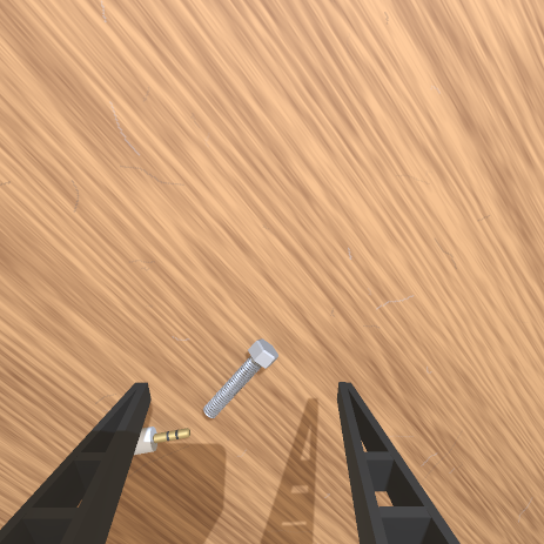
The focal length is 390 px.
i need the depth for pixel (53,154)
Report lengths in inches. 4.8 inches
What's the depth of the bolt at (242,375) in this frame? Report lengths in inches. 5.7 inches
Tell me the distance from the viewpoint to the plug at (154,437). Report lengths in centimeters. 15.0 centimeters
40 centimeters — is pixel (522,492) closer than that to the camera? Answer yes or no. yes
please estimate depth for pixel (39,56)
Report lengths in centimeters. 11.4 centimeters
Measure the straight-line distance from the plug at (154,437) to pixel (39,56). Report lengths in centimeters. 13.1 centimeters
